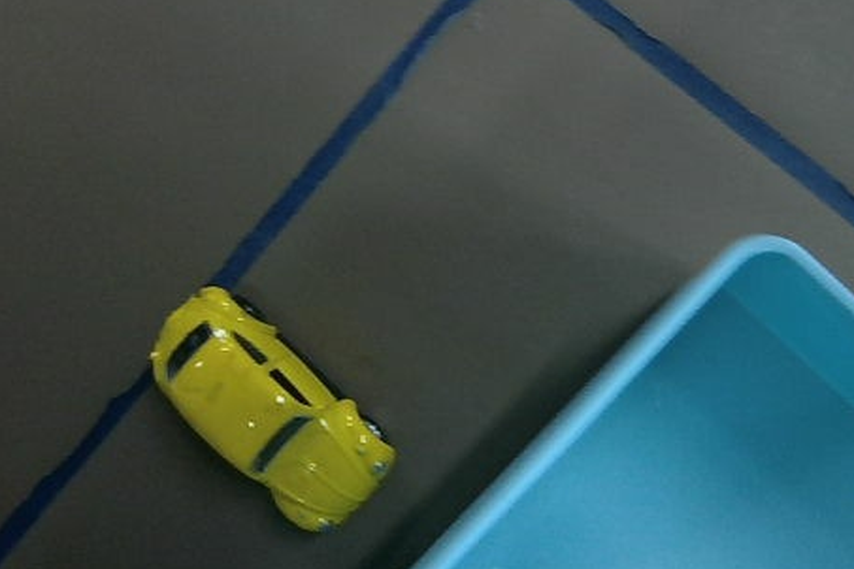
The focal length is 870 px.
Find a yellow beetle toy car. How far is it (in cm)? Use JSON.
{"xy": [242, 387], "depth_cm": 33.0}
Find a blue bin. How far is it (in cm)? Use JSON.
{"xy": [770, 509], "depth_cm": 34.0}
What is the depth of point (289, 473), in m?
0.332
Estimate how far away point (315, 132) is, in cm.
36.7
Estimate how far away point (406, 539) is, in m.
0.355
